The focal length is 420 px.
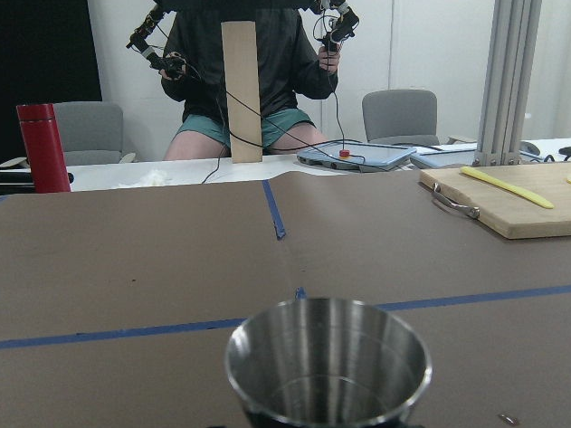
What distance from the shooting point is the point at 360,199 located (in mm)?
583

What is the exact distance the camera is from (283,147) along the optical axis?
153.5cm

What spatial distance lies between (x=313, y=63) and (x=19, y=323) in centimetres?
143.8

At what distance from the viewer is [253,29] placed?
117.9 centimetres

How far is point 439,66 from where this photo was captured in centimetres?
262.4

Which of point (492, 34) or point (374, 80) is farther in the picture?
point (374, 80)

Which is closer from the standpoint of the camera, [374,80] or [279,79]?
[279,79]

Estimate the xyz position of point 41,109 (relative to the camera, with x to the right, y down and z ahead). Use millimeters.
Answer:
(-464, -198, 799)

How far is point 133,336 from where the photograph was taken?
0.304m

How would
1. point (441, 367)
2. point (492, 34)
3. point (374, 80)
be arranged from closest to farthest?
point (441, 367) → point (492, 34) → point (374, 80)

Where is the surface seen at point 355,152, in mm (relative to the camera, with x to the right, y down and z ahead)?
(202, -179, 1224)

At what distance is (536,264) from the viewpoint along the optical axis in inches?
15.20

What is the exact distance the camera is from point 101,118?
7.037 feet

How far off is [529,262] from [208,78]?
1.418 m

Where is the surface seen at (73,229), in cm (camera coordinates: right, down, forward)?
(-25.7, 1.9, 51.1)

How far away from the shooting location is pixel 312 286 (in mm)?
363

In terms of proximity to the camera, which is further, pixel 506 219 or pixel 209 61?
pixel 209 61

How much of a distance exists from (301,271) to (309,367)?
10.48 inches

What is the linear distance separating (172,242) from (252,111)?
858 millimetres

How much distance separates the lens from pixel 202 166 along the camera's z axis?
1.266 meters

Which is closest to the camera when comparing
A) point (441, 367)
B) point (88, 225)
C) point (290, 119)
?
point (441, 367)

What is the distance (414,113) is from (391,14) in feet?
2.134

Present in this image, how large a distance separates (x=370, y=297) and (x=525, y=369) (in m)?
0.119
